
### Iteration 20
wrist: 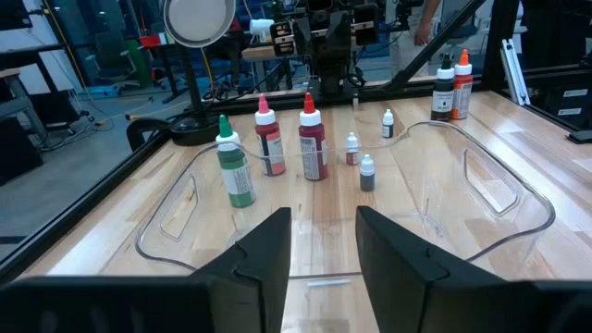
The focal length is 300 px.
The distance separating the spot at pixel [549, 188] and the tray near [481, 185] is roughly 2.9 in.
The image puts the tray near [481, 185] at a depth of 14.8 in.

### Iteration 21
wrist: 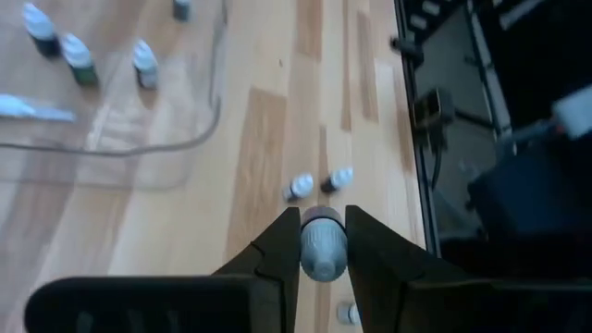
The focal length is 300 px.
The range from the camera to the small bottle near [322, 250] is 3.7 in.

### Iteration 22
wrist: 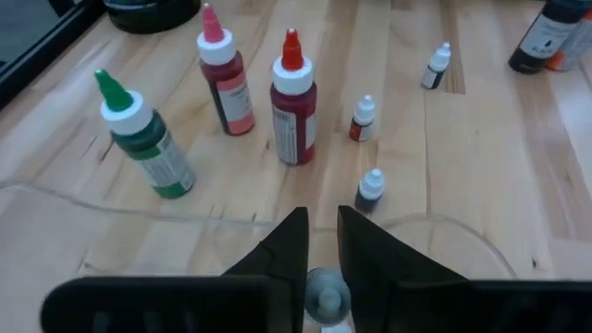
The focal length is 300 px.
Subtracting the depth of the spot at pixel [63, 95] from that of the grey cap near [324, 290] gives -9.7 in.
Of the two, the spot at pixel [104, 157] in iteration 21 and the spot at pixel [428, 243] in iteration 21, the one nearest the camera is the spot at pixel [104, 157] in iteration 21.
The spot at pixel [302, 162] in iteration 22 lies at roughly 10.8 in from the camera.

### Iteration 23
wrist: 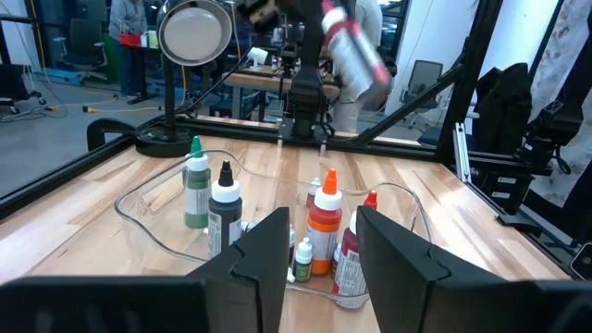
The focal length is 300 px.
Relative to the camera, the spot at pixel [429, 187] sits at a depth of 24.7 in.
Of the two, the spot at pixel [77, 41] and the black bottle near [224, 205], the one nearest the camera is the black bottle near [224, 205].
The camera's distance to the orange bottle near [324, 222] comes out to 12.2 in.

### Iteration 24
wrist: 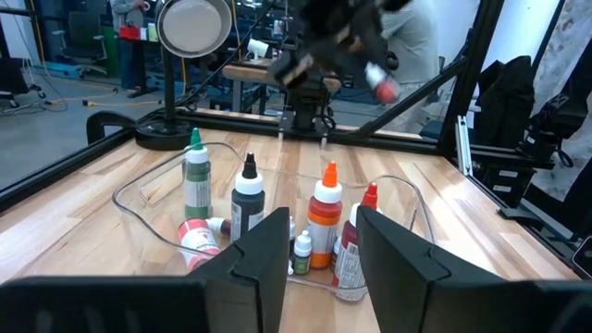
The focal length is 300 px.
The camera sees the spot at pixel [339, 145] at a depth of 29.9 in.
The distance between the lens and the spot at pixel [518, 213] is 20.3 in.
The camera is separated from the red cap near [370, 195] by 10.5 in.
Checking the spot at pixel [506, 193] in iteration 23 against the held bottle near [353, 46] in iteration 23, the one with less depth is the held bottle near [353, 46] in iteration 23.
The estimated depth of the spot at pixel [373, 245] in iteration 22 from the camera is 2.9 in.
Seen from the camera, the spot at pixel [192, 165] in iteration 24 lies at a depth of 14.2 in.
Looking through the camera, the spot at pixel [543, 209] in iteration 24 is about 106.1 in away.
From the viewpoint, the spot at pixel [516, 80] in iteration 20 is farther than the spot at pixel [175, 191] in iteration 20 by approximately 5.9 in.
